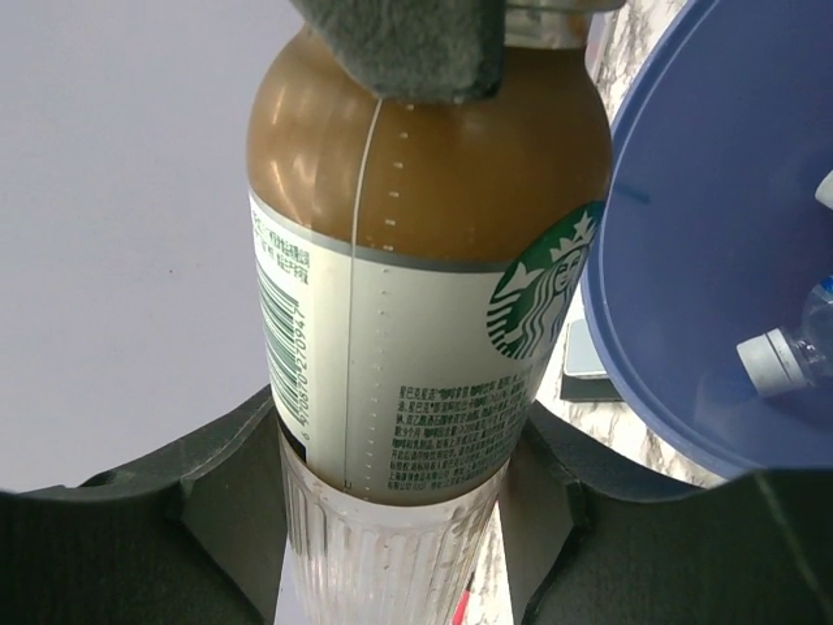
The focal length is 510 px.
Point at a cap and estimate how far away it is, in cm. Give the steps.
Location: (771, 363)
Opposite edges: (757, 336), (785, 390)
Span in pixels = sqrt((785 - 757)**2 + (390 - 336)**2) = 61 px
Real span ~ 2.9 cm
Distance = focal length * real span / span in pixels = 510 * 2.9 / 61 = 24.2 cm
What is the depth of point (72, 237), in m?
0.56
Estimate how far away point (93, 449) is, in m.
0.58
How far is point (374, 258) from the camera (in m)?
0.07
